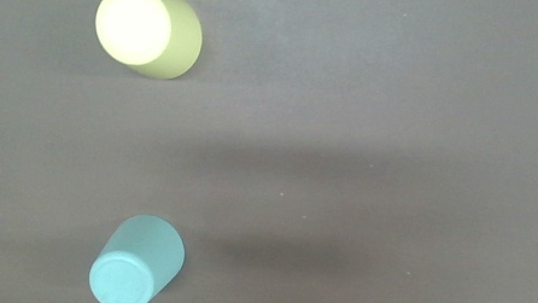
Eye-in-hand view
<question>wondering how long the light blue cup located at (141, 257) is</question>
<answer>Roughly 0.099 m.</answer>
